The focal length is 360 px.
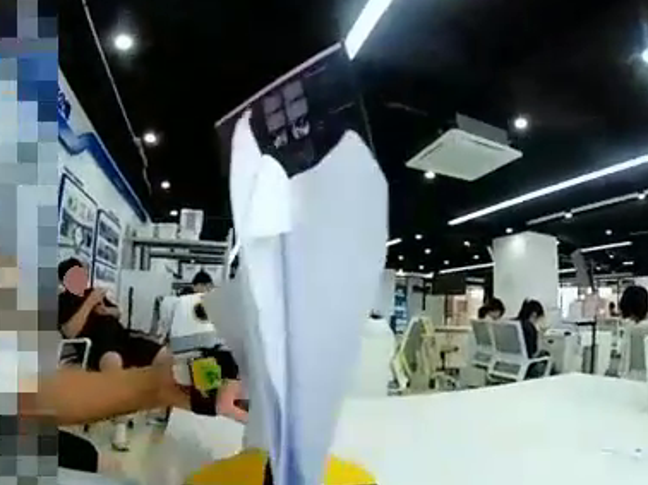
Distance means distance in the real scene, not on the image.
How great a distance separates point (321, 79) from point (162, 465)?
0.899m

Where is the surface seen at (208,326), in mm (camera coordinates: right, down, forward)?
(-121, 87, 356)

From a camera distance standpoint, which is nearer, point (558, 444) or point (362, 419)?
point (558, 444)

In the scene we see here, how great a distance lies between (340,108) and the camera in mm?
855

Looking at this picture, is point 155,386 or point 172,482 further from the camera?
point 155,386

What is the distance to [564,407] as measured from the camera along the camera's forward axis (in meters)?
0.569

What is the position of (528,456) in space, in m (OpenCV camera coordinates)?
(0.285, 0.266, 0.360)

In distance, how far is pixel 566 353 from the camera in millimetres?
2770

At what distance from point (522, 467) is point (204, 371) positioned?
0.392 metres

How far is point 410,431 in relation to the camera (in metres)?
0.501

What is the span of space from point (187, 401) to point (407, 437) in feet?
1.054

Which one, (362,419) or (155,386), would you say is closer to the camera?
(155,386)

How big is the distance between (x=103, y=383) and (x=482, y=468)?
494 mm

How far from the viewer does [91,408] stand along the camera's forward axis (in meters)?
0.354

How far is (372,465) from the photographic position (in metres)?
0.373

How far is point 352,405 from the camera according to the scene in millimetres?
672

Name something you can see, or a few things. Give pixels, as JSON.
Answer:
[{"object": "white table", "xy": [585, 472]}]

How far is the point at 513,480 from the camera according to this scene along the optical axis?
11.79 inches
